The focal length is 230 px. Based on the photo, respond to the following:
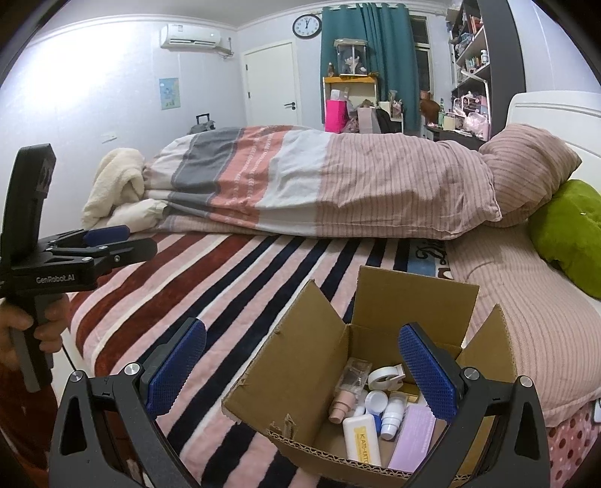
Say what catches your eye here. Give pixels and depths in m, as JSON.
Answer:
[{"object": "striped blanket", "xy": [233, 285], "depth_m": 0.470}, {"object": "yellow label", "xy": [363, 439], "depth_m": 0.183}, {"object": "pink bottle", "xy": [342, 405], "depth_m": 0.213}, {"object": "tape roll", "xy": [385, 377], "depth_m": 0.230}, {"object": "open cardboard box", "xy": [409, 297], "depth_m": 0.211}, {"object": "lilac carton", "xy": [413, 439], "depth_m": 0.168}]

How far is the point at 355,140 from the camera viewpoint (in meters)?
0.605

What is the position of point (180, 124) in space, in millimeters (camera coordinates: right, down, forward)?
(-1415, -1563, 2158)

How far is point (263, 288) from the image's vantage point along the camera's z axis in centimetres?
46.1

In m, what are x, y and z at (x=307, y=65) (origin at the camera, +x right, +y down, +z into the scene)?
(0.104, -2.530, 2.293)

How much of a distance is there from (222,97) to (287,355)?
11.351ft

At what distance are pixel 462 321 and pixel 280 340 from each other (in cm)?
18.1

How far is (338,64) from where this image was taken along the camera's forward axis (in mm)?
2034

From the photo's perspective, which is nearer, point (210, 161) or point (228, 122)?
point (210, 161)

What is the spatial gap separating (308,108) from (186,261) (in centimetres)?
294.9

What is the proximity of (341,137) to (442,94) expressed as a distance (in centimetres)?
251.7

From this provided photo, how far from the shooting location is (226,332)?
1.206 feet

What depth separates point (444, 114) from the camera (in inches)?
44.86

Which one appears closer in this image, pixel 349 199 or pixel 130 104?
pixel 349 199

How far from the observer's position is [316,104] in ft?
8.509

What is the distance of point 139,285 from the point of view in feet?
1.538

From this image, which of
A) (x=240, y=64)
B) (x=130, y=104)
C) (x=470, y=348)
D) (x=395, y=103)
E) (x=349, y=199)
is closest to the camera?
(x=470, y=348)

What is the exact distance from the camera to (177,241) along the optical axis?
25.04 inches
